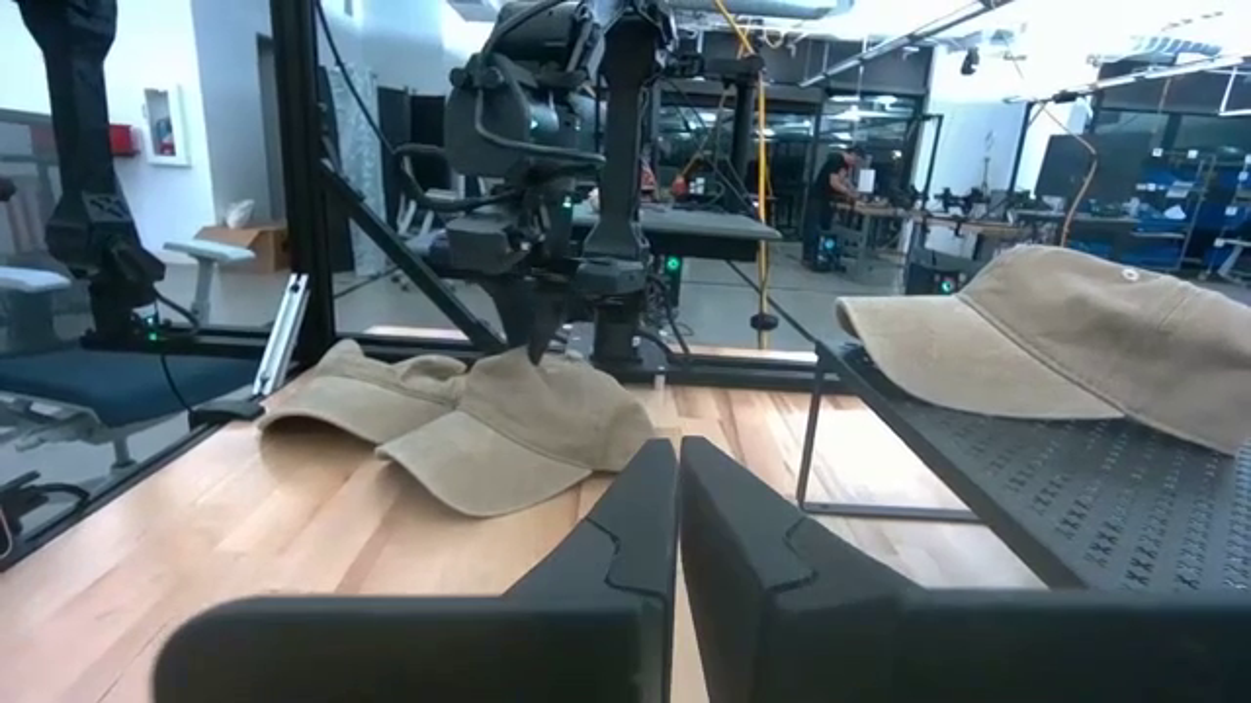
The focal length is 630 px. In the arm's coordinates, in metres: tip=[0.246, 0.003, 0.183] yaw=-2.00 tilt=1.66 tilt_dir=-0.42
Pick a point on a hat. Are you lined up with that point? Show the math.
Hat: pixel (544, 426)
Where the gripper would land if lowered vertically: below the picture
Gap right in the picture ≈ -0.068 m
Gap up in the picture ≈ 0.401 m
Picture right, in the arm's axes = (cos(yaw), sin(yaw)) = (cos(-2.00), sin(-2.00)) = (-0.416, -0.909)
Picture up, in the arm's axes = (-sin(yaw), cos(yaw)) = (0.909, -0.416)
Move = gap right · picture right + gap up · picture up = -0.068 · (-0.416, -0.909) + 0.401 · (0.909, -0.416) = (0.393, -0.105) m
Goal = tip + move = (0.246, 0.003) + (0.393, -0.105) = (0.639, -0.102) m
Length of the move = √(0.393² + (-0.105)²) = 0.407 m
Lined up (within 0.02 m)? 0.407 ≥ 0.02, so no
